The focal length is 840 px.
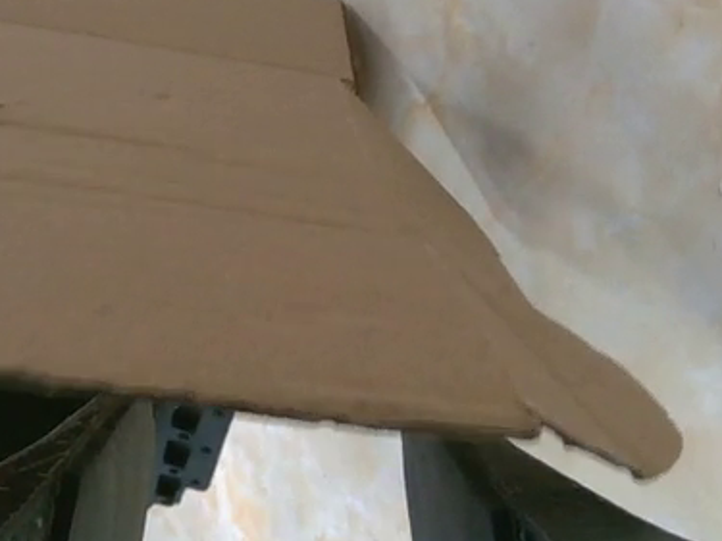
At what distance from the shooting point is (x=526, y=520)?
8.4 centimetres

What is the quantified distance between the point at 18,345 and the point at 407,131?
14.9 cm

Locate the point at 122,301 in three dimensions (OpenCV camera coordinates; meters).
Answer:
(-0.033, 0.004, 0.114)

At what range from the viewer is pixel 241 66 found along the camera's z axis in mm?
191

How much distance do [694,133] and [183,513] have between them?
1.407 feet

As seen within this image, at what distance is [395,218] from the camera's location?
0.15 m

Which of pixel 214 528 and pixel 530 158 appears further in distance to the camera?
pixel 214 528

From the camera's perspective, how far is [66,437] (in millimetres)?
108

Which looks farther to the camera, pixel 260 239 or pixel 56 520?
pixel 260 239

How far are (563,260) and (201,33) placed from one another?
103 mm

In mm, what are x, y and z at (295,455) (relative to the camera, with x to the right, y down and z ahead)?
(-28, 78, 349)

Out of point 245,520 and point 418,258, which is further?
point 245,520

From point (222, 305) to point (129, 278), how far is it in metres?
0.01

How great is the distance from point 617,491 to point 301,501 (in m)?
0.18

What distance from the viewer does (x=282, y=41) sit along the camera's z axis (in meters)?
0.21

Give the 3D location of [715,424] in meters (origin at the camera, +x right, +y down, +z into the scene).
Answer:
(0.072, 0.032, 0.175)

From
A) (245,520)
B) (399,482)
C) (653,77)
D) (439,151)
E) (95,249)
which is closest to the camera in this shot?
(95,249)

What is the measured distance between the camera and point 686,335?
0.574 feet

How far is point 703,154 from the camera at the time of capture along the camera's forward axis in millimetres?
161

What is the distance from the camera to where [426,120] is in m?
0.22

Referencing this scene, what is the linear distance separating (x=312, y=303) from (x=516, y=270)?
0.10 metres

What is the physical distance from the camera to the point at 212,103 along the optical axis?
0.565 ft

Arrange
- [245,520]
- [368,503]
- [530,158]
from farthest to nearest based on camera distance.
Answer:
1. [245,520]
2. [368,503]
3. [530,158]
